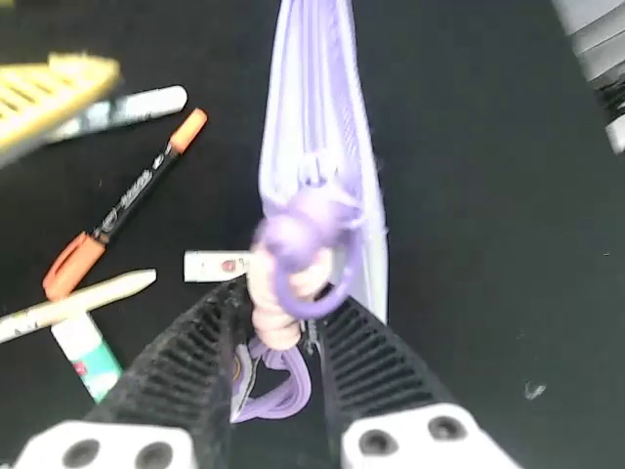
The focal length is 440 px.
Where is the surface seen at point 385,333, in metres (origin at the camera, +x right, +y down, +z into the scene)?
(0.019, 0.024, 0.105)

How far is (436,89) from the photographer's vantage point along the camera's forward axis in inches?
13.18

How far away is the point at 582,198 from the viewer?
384 mm

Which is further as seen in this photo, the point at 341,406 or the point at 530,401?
the point at 530,401

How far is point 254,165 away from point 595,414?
0.382 m

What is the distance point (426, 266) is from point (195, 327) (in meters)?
0.262

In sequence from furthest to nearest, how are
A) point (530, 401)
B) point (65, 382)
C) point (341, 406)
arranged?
1. point (530, 401)
2. point (65, 382)
3. point (341, 406)

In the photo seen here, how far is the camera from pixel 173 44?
27.7cm

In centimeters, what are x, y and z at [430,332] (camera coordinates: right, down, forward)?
(9.6, 7.9, 34.4)

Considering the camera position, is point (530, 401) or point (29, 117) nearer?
point (29, 117)

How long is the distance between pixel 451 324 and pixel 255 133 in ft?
0.691

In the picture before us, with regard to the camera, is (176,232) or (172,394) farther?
(176,232)

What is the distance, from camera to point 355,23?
313 millimetres

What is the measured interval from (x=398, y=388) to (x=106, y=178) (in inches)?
9.28

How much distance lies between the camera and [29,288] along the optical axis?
0.261 metres

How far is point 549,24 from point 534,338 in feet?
0.852

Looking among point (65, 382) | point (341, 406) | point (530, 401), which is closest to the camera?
point (341, 406)

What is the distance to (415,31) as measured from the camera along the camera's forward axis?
32.7 cm

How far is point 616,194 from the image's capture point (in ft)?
1.298

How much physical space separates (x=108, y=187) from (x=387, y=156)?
0.623 feet

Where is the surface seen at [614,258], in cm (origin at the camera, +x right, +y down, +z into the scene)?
(27.7, 2.5, 40.0)

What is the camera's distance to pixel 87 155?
0.870 ft

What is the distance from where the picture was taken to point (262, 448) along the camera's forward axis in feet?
1.023
